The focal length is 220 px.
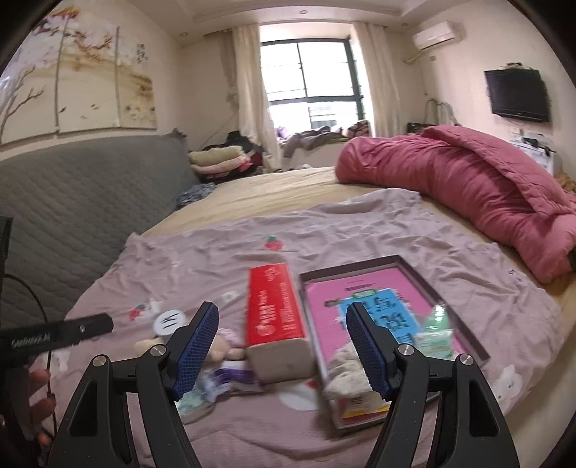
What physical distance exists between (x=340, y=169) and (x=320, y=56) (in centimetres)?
321.6

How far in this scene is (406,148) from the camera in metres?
0.91

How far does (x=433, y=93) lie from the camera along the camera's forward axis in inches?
83.14

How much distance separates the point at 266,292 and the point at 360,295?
7.24 inches

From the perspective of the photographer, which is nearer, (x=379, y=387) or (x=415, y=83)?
(x=379, y=387)

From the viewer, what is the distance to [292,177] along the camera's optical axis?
5.192 feet

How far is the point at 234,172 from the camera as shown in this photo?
1.93m

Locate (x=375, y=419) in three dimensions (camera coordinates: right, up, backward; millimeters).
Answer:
(99, -187, -169)

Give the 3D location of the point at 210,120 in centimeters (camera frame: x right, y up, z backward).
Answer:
(-99.5, 168.3, -252.1)

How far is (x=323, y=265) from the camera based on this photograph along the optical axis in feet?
1.64

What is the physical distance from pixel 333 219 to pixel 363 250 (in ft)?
0.71

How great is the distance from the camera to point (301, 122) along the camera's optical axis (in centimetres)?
326.4

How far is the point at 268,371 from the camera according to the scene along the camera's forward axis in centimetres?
25.0

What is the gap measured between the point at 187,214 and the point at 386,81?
3196mm

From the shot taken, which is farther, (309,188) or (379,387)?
(309,188)

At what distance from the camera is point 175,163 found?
59.47 inches

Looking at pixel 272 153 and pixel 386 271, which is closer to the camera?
pixel 386 271
